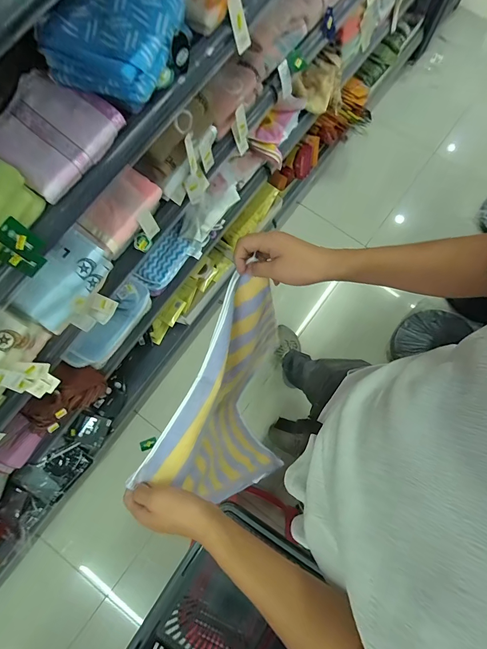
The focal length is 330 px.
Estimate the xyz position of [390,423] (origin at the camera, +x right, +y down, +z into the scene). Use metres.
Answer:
(0.147, 0.101, 0.324)

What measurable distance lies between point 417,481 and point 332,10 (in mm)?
1245

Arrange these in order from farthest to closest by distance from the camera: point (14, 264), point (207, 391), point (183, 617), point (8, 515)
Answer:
1. point (8, 515)
2. point (183, 617)
3. point (14, 264)
4. point (207, 391)

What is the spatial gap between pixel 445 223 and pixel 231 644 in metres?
2.005

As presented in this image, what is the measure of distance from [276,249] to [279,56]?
773 millimetres

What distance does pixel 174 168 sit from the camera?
0.773 meters

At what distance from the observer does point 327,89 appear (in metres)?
1.281

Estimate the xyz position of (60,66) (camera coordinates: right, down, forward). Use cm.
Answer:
(-27.9, -39.1, 54.8)

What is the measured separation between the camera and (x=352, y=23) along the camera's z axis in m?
1.305

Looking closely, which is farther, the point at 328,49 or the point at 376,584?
the point at 328,49

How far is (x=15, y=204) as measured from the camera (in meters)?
0.493

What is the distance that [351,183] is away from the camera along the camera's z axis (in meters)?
1.740

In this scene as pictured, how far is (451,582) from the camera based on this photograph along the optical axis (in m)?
0.189

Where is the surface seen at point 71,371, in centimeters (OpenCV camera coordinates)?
(-49.8, 14.2, 96.3)

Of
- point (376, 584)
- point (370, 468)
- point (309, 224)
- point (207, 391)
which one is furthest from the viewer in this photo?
point (309, 224)

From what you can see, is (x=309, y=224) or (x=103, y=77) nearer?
(x=103, y=77)

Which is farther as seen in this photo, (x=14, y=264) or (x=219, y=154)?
(x=219, y=154)

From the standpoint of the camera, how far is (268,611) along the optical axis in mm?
321

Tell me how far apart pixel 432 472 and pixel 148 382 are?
4.211ft

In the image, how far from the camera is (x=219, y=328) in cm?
47.3

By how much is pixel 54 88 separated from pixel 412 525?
2.516 feet

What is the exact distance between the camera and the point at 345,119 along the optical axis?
5.116 feet

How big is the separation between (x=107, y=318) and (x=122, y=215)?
255mm
